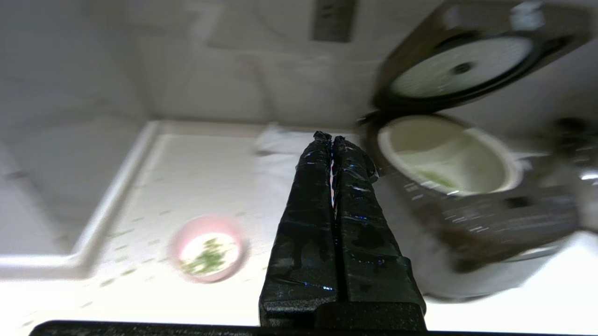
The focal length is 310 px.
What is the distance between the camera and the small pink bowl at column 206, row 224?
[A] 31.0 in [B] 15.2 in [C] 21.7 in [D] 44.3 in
C
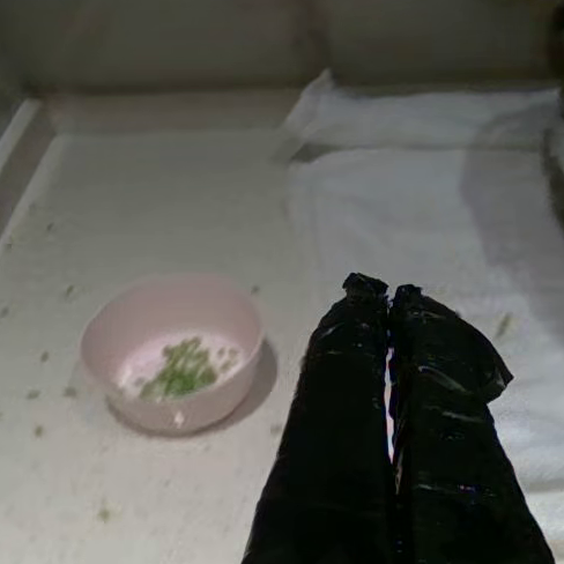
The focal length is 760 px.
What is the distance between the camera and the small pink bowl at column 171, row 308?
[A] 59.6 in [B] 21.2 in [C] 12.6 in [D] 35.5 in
B
